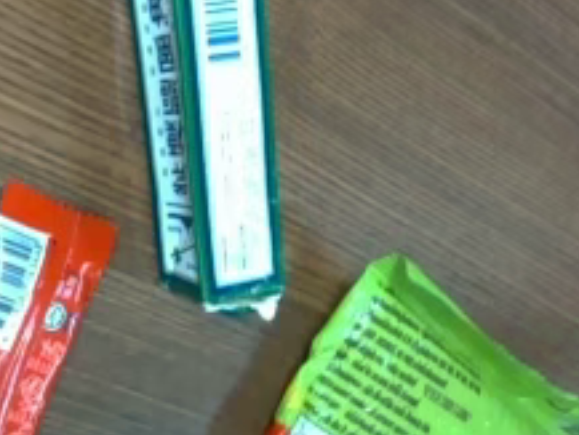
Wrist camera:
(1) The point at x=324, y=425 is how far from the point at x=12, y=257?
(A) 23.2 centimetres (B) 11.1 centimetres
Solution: B
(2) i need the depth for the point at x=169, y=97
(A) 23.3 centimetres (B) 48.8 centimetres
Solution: A
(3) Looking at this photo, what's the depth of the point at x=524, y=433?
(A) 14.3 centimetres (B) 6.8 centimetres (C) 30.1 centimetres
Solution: C
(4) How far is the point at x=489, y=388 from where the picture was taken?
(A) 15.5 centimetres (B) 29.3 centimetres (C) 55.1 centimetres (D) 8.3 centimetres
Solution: B
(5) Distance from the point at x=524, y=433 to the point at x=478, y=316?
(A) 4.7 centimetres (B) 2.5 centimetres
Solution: A
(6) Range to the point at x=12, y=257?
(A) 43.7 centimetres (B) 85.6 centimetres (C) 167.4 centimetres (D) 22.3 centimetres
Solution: D
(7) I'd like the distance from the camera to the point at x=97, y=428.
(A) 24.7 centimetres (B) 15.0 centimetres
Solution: A
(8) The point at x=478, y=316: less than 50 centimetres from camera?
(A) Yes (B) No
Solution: A
